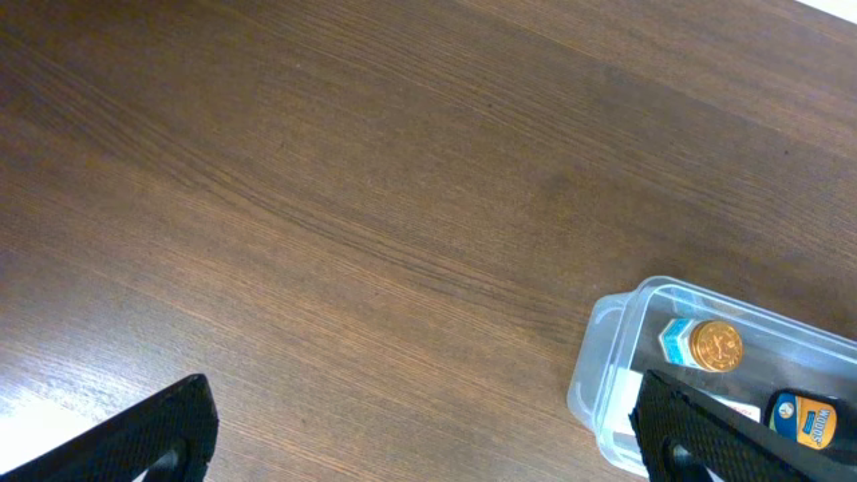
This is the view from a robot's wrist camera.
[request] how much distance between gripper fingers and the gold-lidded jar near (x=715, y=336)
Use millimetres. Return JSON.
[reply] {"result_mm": 336}
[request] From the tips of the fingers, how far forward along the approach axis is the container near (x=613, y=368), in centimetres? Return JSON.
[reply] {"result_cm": 15.7}
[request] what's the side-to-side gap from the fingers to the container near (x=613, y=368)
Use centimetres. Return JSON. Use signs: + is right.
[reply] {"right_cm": 12.6}
